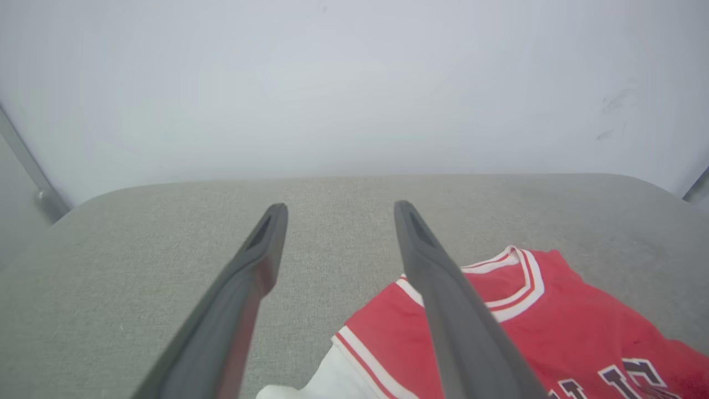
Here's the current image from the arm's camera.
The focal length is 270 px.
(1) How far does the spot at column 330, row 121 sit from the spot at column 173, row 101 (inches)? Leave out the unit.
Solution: 12.6
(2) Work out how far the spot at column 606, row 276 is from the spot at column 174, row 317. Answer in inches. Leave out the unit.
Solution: 18.4
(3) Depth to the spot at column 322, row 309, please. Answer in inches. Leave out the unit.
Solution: 10.2
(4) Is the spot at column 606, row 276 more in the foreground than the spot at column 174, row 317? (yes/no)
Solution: No.
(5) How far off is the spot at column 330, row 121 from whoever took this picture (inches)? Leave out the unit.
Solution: 23.4
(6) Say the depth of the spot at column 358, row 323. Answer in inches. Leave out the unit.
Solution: 9.7
